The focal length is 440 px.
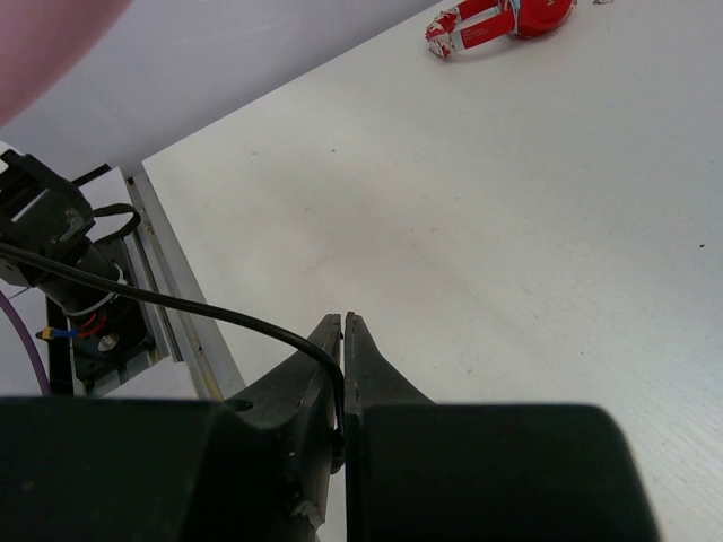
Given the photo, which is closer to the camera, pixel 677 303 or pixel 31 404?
pixel 31 404

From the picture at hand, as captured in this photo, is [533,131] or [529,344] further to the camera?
[533,131]

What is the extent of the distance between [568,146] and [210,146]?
1.538ft

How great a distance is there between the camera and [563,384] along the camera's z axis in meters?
0.272

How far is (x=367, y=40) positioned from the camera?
0.765 m

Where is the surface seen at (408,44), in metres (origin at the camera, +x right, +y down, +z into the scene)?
(0.072, -0.360, 0.678)

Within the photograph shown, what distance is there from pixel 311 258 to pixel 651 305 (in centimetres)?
27.1

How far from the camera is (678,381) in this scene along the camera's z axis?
0.254 m

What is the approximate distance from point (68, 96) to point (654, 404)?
740 mm

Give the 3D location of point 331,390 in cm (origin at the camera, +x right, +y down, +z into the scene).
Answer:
(-0.6, 2.2, 8.8)

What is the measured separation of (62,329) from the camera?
0.452 meters

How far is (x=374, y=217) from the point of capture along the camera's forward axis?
42.7 centimetres

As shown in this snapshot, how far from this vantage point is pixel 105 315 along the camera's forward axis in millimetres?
418

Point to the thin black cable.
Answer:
(170, 302)

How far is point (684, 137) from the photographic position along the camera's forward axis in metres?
0.386

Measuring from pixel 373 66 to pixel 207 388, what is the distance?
532 millimetres

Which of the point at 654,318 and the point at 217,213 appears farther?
the point at 217,213

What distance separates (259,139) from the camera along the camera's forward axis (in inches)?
23.70
